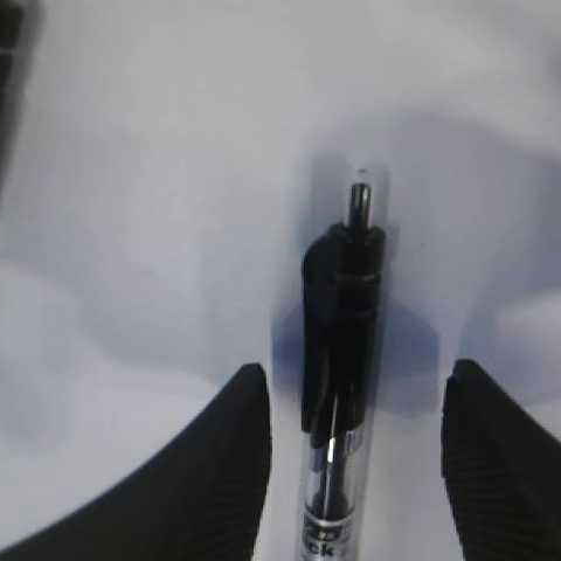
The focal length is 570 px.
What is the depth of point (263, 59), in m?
0.106
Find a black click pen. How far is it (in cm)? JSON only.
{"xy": [344, 262], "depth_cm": 10.9}
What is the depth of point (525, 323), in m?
0.118
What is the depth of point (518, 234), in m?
0.112
